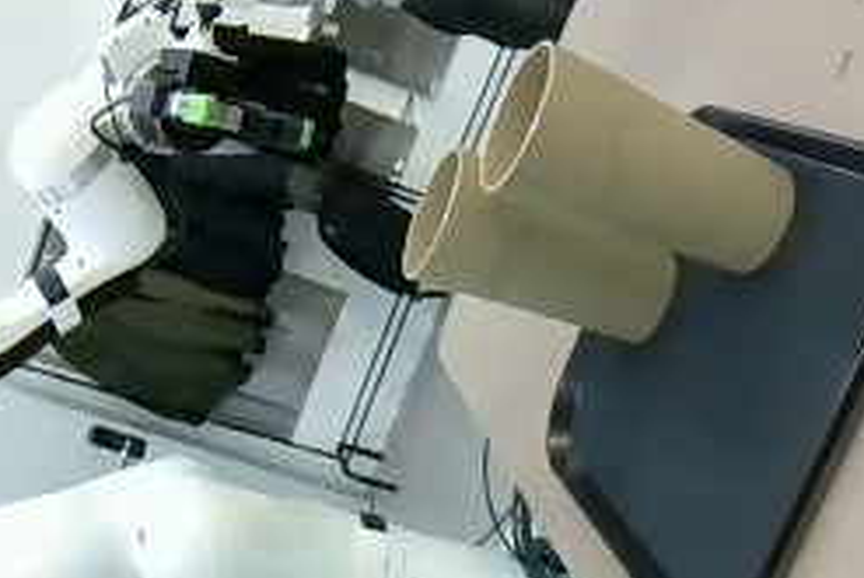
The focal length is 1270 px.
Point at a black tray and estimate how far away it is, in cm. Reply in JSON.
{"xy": [697, 439], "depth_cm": 71.0}
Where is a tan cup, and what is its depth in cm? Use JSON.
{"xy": [582, 141], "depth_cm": 62.2}
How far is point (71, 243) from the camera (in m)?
1.128
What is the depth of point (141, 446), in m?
4.487
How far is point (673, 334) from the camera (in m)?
0.773
